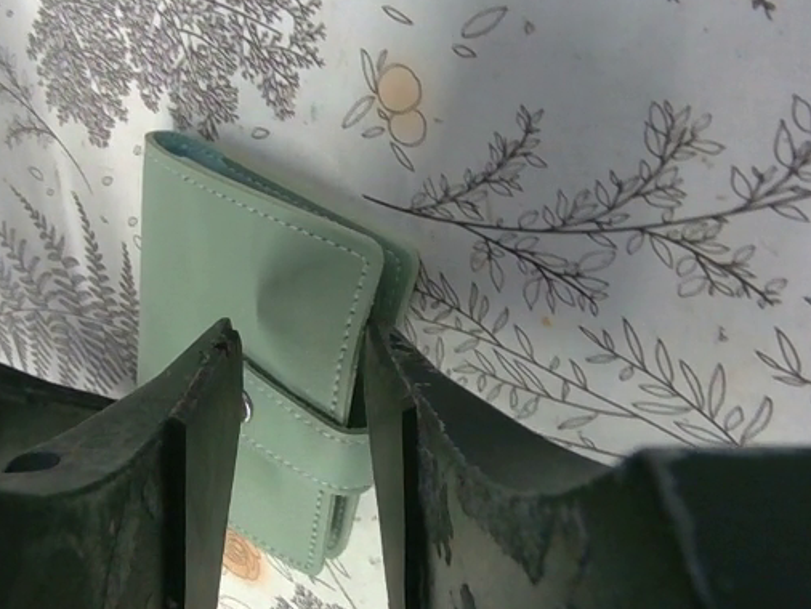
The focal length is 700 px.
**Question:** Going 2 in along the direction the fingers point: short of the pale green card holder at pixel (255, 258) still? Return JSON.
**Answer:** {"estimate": false}

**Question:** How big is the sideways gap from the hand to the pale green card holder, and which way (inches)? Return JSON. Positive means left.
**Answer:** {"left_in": 0.4}

